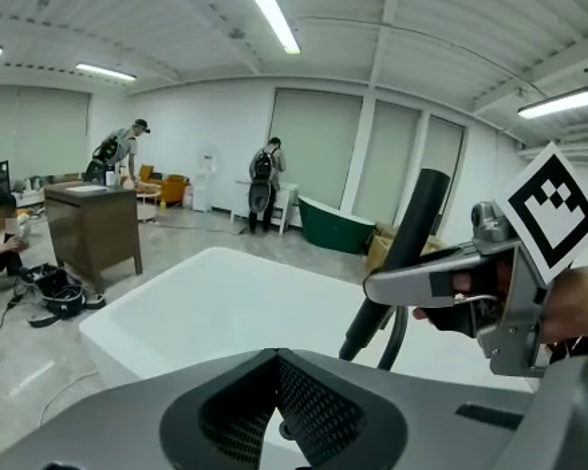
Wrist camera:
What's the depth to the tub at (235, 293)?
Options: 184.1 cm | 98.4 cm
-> 98.4 cm
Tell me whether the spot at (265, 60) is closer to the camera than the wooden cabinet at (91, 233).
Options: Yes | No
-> No
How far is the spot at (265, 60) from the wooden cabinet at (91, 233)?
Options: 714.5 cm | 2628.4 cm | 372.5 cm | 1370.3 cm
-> 372.5 cm
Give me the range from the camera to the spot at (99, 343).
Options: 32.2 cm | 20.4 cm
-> 32.2 cm
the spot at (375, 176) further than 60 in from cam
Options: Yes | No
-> Yes
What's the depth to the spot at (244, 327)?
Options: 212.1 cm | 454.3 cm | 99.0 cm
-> 99.0 cm
